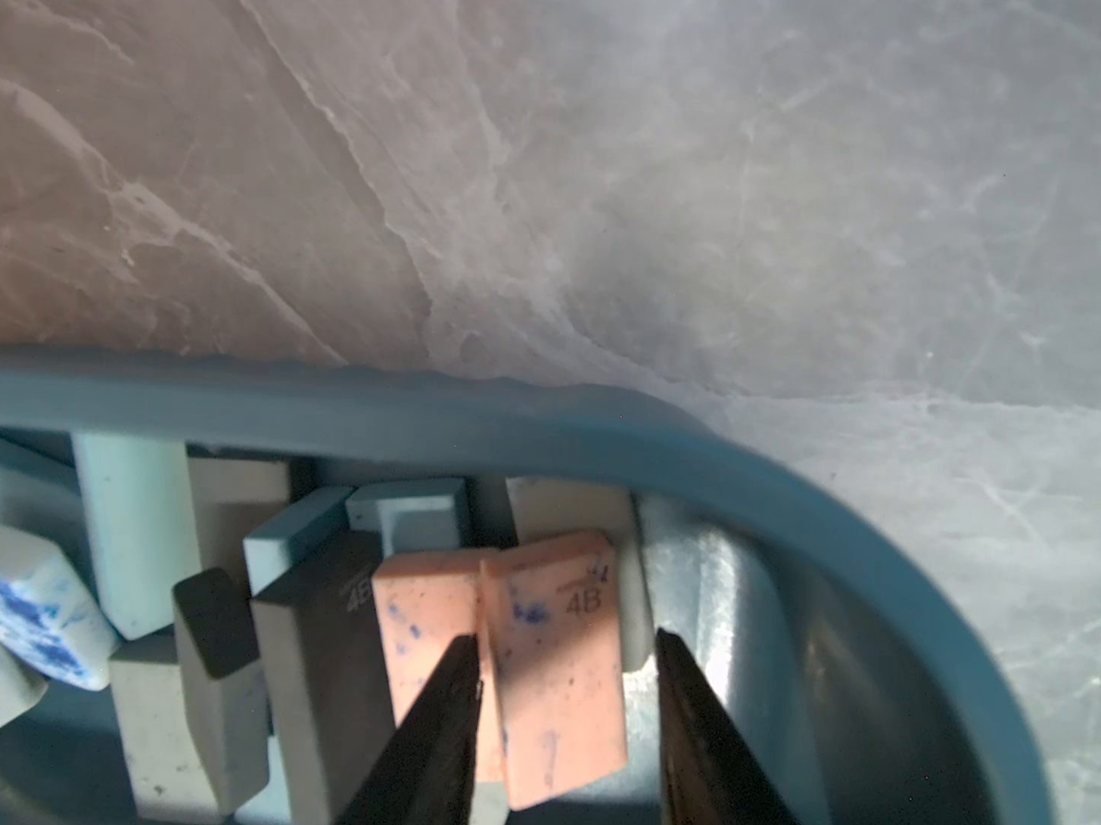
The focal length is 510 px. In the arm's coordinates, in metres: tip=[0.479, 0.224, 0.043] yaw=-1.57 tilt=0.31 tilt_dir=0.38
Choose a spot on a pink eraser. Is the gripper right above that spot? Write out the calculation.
Pink eraser: at (556, 638)
Going straight down, the gripper lands at: (570, 664)
Error right in the image: about -0.002 m
Error up in the image: about 0.006 m
Image right, in the arm's axes = (cos(yaw), sin(yaw)) = (cos(-1.57), sin(-1.57)) = (0.001, -1.000)
Image up, in the arm's axes = (-sin(yaw), cos(yaw)) = (1.000, 0.001)
Move = error right * image right + error up * image up = -0.002 * (0.001, -1.000) + 0.006 * (1.000, 0.001) = (0.006, 0.002) m
Target = tip + move = (0.479, 0.224) + (0.006, 0.002) = (0.485, 0.226) m
Distance to move = sqrt(0.006^2 + 0.002^2) = 0.006 m
Lined up (within 0.02 m)? 0.006 < 0.02, so yes
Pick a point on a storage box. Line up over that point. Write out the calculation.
Storage box: at (407, 408)
Going straight down, the gripper lands at: (570, 664)
Error right in the image: about -0.010 m
Error up in the image: about 0.055 m
Image right, in the arm's axes = (cos(yaw), sin(yaw)) = (cos(-1.57), sin(-1.57)) = (0.001, -1.000)
Image up, in the arm's axes = (-sin(yaw), cos(yaw)) = (1.000, 0.001)
Move = error right * image right + error up * image up = -0.010 * (0.001, -1.000) + 0.055 * (1.000, 0.001) = (0.055, 0.010) m
Target = tip + move = (0.479, 0.224) + (0.055, 0.010) = (0.534, 0.234) m
Distance to move = sqrt(0.055^2 + 0.010^2) = 0.056 m
Lined up before the move (within 0.02 m)? 0.056 >= 0.02, so no
